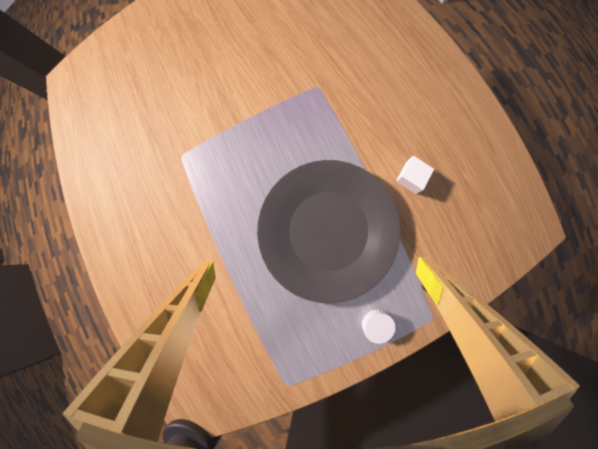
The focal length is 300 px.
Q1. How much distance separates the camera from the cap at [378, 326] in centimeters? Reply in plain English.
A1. Looking through the camera, the cap at [378, 326] is about 35.4 centimeters away.

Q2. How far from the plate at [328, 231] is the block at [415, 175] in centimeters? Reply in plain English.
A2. The block at [415, 175] and the plate at [328, 231] sit about 13.5 centimeters from each other.

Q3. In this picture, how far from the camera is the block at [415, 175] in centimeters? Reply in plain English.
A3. Looking through the camera, the block at [415, 175] is about 35.6 centimeters away.

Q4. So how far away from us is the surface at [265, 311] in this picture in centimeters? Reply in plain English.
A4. The distance from the camera to the surface at [265, 311] comes out to 39.4 centimeters.

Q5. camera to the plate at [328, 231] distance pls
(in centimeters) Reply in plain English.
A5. Relative to the camera, the plate at [328, 231] sits at a depth of 38.9 centimeters.

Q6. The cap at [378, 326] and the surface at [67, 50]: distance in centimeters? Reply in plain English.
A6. The vector from the cap at [378, 326] to the surface at [67, 50] has a length of 260.3 centimeters.

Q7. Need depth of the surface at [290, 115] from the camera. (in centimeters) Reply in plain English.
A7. The z-distance from the camera to the surface at [290, 115] is 40.7 centimeters.

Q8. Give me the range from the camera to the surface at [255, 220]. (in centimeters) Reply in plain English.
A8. The camera is separated from the surface at [255, 220] by 40.2 centimeters.

